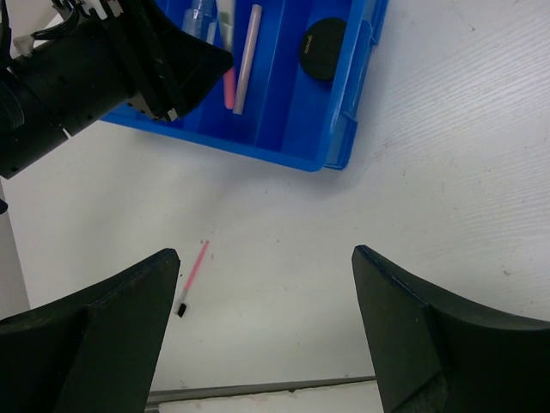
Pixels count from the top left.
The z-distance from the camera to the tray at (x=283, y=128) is 15.8 inches.
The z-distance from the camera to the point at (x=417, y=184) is 13.5 inches.
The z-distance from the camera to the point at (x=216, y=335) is 18.8 inches.
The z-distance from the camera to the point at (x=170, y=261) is 5.4 inches.
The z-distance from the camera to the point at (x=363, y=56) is 11.9 inches.
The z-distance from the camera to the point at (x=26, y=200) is 27.9 inches.
